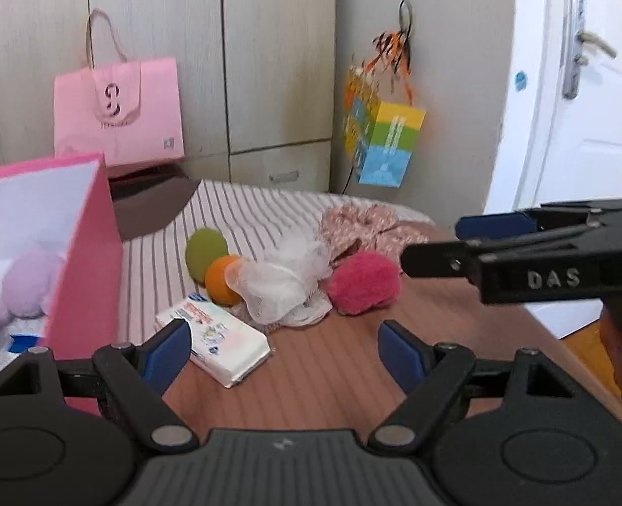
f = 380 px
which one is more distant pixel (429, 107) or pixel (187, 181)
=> pixel (429, 107)
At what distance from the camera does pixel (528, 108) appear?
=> approximately 574 millimetres
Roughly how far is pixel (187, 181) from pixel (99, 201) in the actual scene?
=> approximately 288 millimetres
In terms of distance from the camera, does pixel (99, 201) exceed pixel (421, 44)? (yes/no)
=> no
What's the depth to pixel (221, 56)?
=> approximately 899 millimetres
